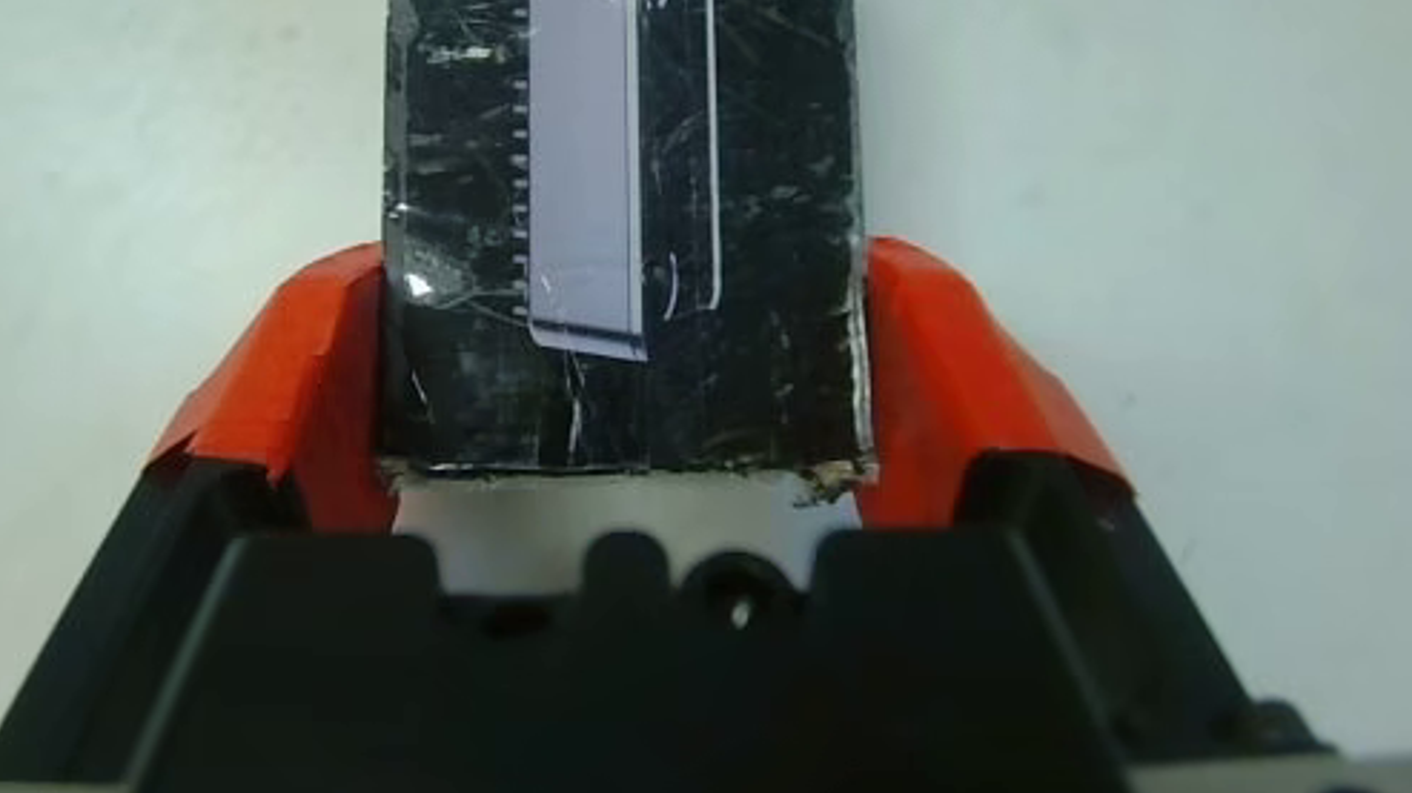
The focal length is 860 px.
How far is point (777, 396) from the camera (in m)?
0.102
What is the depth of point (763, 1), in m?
0.109
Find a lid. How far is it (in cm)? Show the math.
Pixel: (625, 52)
Edges: (390, 55), (852, 55)
Span in pixels = 852 - 390 = 462 px
Physical span ~ 5.8 cm
Distance from the camera = focal length * physical span / span in pixels = 860 * 5.8 / 462 = 10.8 cm
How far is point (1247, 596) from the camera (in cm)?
13.1
